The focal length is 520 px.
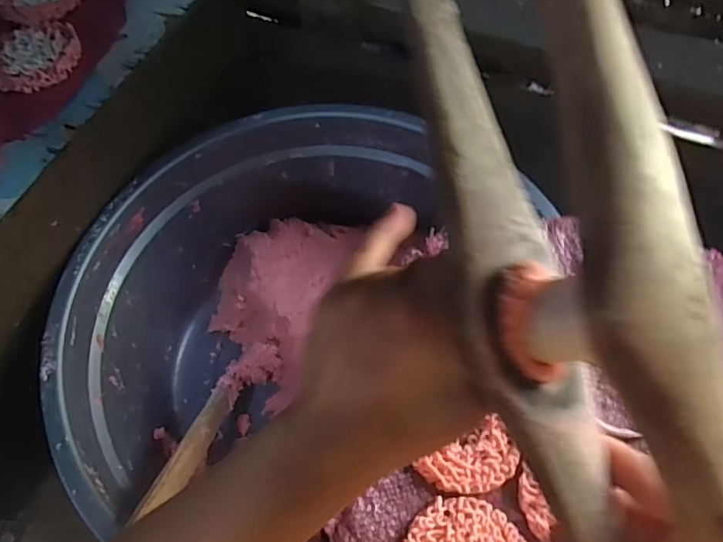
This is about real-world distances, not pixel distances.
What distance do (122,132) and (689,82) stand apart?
531 mm

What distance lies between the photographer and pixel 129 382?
452 mm

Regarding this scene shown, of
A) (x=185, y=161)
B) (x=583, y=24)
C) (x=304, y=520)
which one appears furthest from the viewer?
(x=185, y=161)

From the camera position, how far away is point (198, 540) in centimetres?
21.0

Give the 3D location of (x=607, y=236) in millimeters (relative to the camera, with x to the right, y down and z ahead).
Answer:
(69, -9, 152)

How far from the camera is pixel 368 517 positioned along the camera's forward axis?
12.22 inches

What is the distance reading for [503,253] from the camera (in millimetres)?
196

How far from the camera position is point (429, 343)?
0.196 metres

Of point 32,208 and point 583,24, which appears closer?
point 583,24

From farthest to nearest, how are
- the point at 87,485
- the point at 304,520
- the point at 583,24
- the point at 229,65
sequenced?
the point at 229,65
the point at 87,485
the point at 304,520
the point at 583,24

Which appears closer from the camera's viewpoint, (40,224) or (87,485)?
(87,485)

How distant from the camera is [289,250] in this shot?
543 millimetres

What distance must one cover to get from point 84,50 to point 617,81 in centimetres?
42.6

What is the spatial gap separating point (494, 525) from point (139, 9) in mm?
491

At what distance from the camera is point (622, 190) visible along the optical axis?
0.153 m

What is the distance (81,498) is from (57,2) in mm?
409

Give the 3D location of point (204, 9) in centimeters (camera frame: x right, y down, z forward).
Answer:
(-14.0, -23.0, 46.6)

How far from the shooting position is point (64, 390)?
1.198 feet

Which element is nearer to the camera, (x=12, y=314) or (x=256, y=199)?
(x=12, y=314)

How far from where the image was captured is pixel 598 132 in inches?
6.17

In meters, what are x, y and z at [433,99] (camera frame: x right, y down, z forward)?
(0.025, -0.060, 0.189)

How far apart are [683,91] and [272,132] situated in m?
0.401
